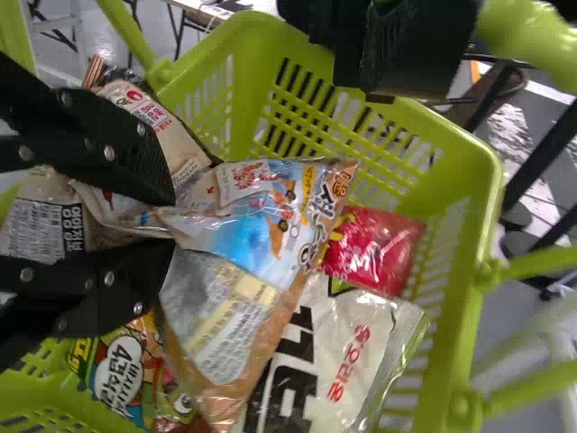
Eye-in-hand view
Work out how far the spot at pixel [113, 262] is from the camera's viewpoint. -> approx. 13.3 cm
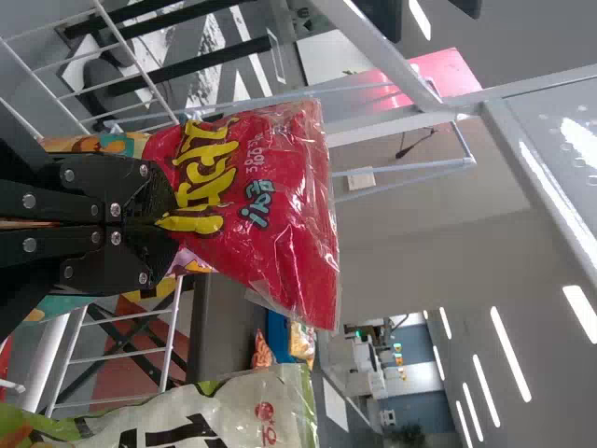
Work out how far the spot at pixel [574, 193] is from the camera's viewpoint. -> approx. 22.3 cm
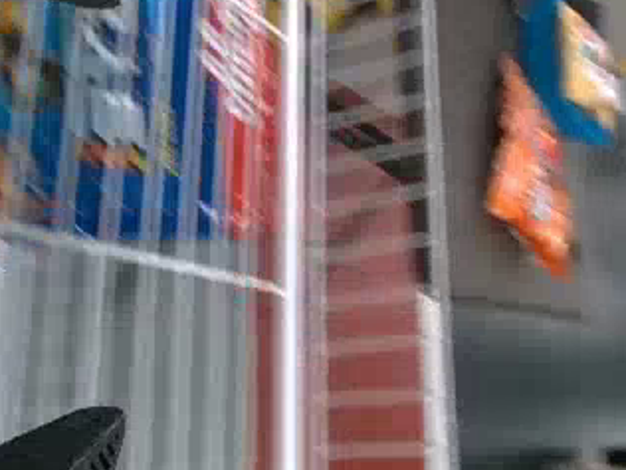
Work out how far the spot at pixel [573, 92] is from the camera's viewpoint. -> approx. 135.5 cm
